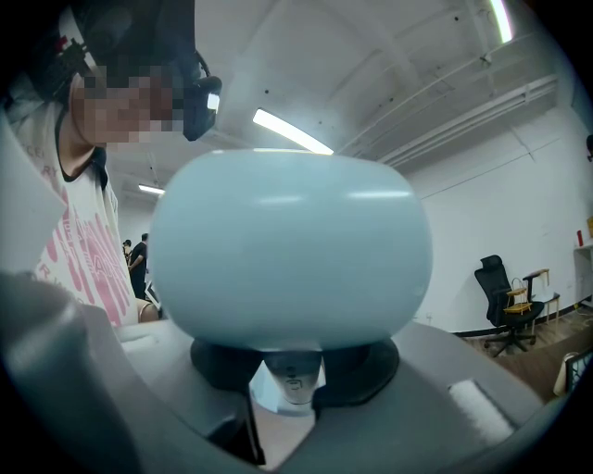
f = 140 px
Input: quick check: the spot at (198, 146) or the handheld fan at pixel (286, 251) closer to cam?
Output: The handheld fan at pixel (286, 251)
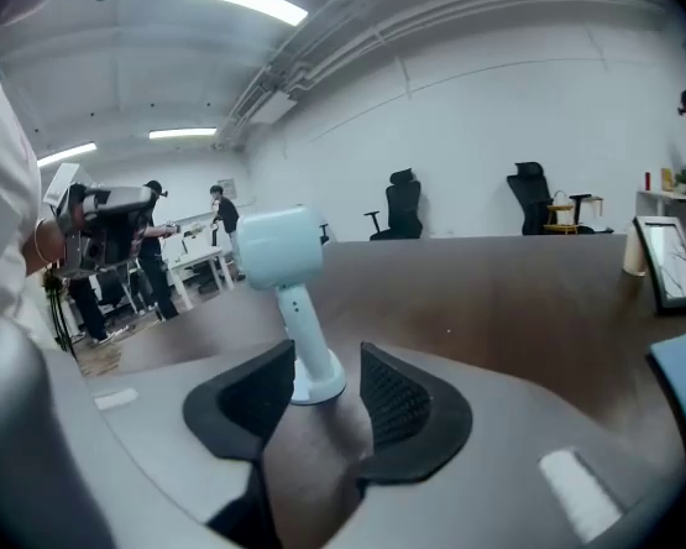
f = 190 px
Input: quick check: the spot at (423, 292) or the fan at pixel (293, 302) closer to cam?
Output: The fan at pixel (293, 302)
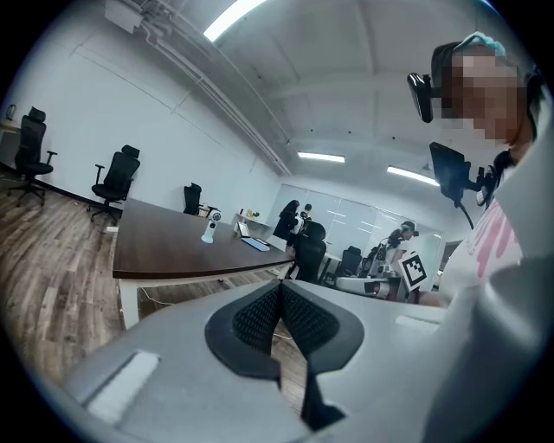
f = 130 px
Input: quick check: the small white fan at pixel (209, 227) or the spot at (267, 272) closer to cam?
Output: The small white fan at pixel (209, 227)
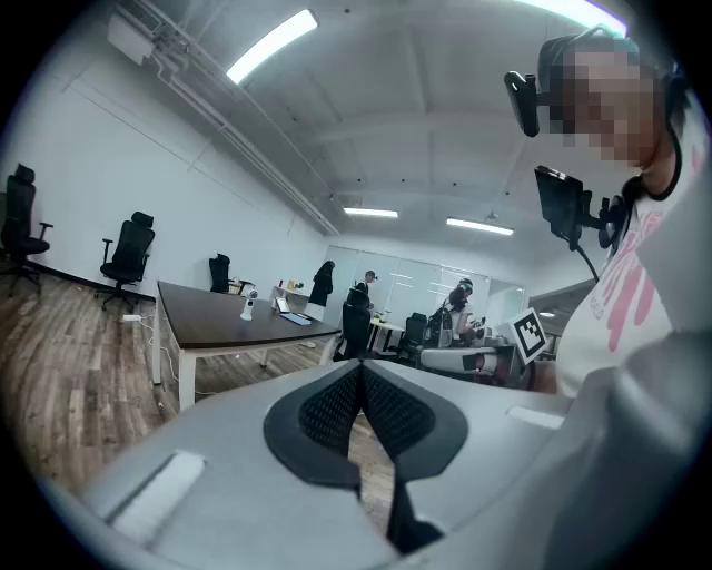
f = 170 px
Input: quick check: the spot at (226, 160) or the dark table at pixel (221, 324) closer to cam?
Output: The dark table at pixel (221, 324)
